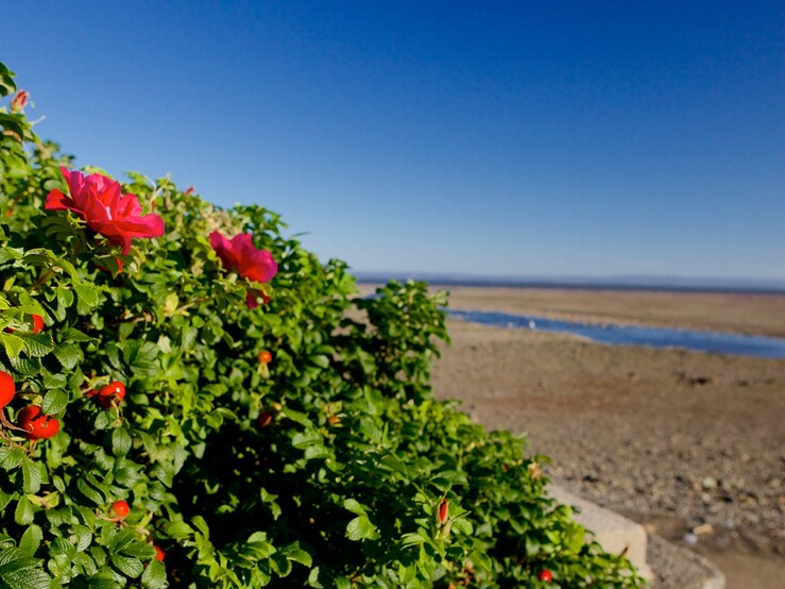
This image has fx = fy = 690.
How much more distant from the viewpoint is pixel (x=233, y=458) than pixel (x=86, y=201)? No need to be exact.
21 centimetres
is the pink rose flower located at (x=104, y=207) closer than 30 centimetres to the camera
No
Please report the distance between the lens and pixel (x=360, y=430). No need to be exact.
59 centimetres
